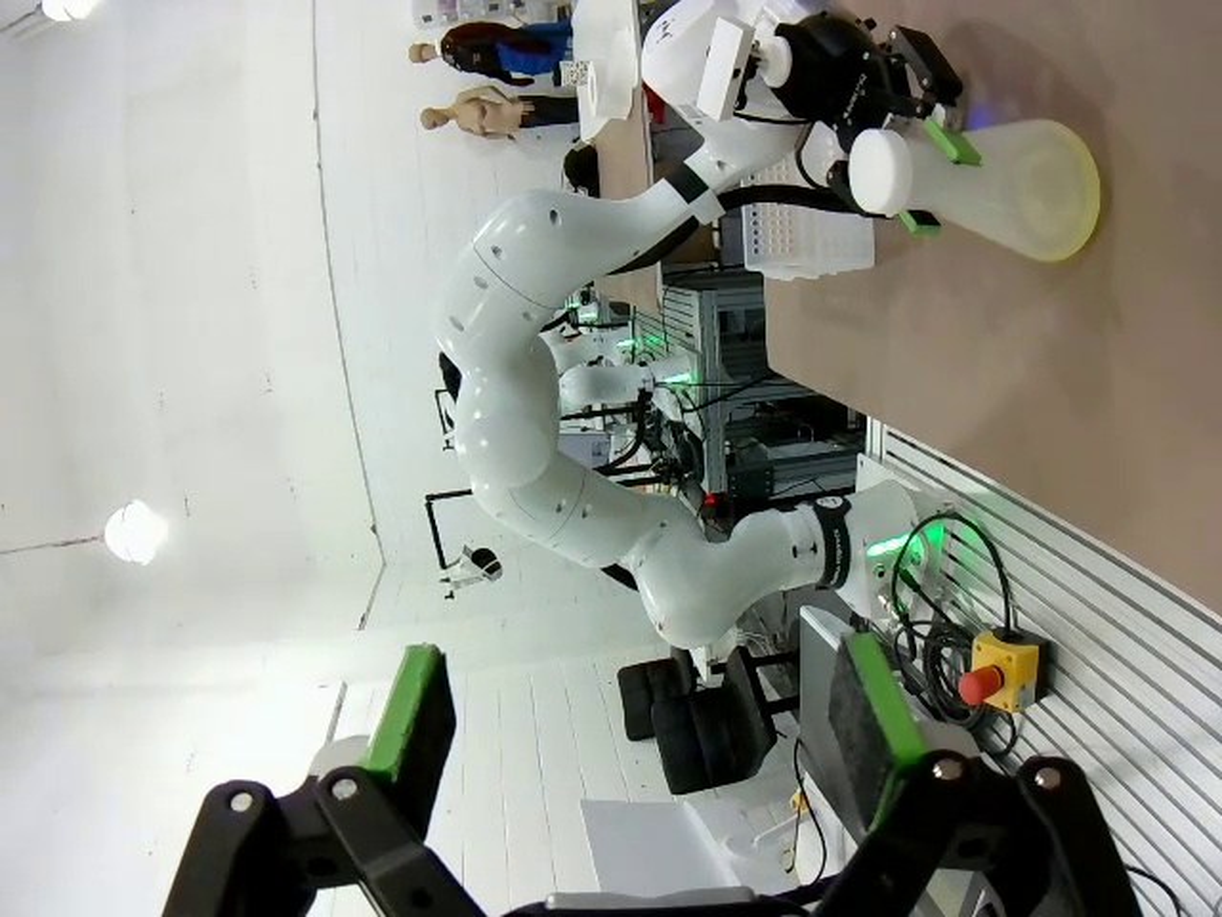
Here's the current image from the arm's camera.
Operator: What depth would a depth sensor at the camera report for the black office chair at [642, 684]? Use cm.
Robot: 297.2
